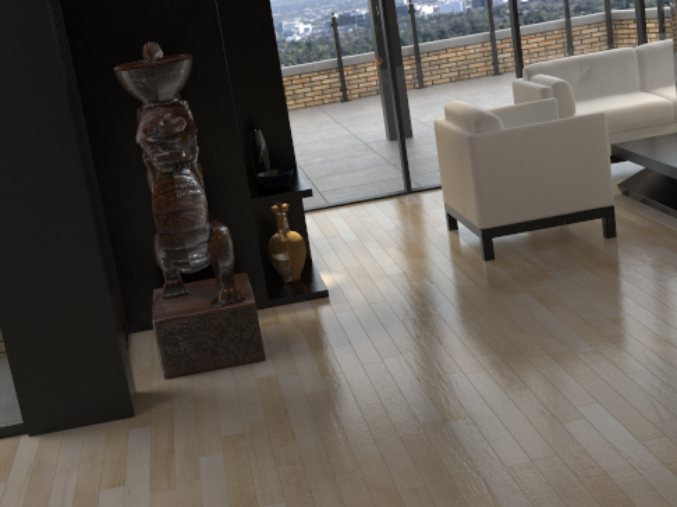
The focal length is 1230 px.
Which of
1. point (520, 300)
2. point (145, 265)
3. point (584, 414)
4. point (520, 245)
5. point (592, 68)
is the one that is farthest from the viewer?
point (592, 68)

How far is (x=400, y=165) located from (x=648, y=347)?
4.45m

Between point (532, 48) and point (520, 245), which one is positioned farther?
point (532, 48)

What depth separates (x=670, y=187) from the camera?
25.9ft

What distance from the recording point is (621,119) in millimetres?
8807

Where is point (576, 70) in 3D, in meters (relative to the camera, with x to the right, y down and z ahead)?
(1.77, -1.36, 9.33)

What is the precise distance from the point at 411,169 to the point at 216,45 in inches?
129

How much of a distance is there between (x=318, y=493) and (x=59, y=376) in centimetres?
160

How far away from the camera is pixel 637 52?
30.8ft

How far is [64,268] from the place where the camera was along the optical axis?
5.37 m

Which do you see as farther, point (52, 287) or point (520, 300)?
point (520, 300)

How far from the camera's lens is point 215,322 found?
6.00 m

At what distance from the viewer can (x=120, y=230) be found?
6818mm

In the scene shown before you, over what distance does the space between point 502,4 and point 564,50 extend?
614mm

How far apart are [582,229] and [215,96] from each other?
98.2 inches

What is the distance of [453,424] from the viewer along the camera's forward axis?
490cm

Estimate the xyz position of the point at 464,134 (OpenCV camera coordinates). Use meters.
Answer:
(0.73, -0.69, 7.27)

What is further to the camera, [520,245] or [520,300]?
[520,245]

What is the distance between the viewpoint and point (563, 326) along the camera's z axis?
5901mm

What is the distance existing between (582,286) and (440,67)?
11.4 feet

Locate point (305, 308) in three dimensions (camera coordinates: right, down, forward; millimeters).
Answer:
(-185, 311, 6905)

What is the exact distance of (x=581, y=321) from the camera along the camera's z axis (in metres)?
5.94

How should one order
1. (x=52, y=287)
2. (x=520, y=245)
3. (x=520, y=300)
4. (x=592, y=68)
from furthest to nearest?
(x=592, y=68) → (x=520, y=245) → (x=520, y=300) → (x=52, y=287)
